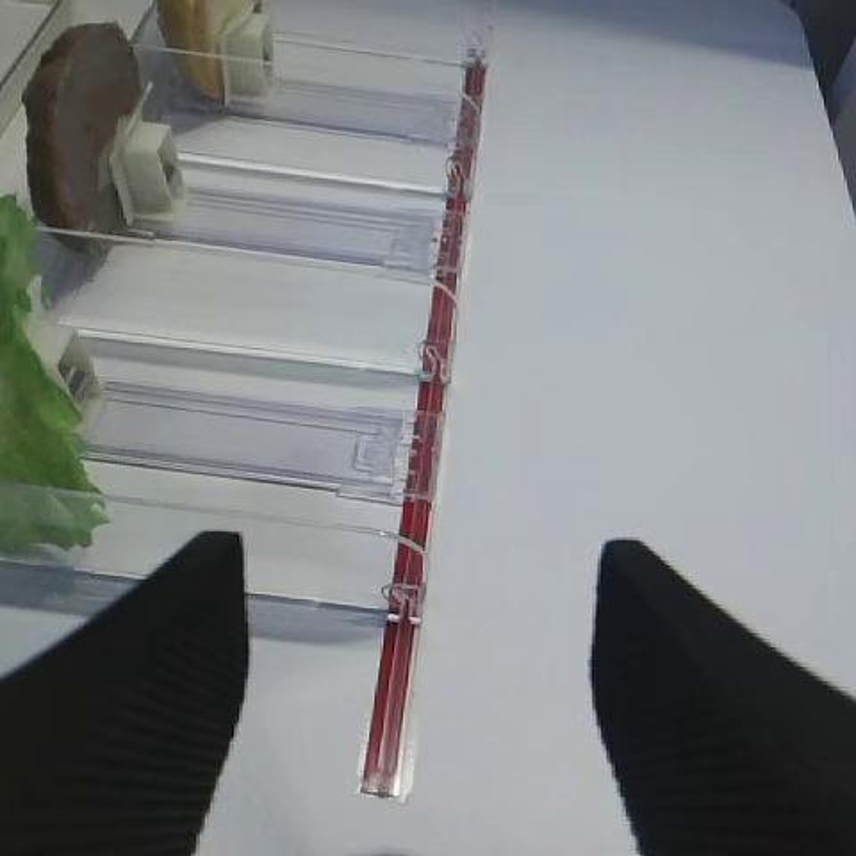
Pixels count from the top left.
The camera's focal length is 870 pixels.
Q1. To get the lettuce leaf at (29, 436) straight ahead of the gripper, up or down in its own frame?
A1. It's down in the gripper's frame.

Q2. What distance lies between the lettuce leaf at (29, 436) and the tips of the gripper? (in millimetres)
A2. About 183 millimetres.

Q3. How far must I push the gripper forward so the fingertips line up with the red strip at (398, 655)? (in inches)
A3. About 5.2 inches, forward only.

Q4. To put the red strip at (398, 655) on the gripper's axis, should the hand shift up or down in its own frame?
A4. Go down.

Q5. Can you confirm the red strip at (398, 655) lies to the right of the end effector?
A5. No

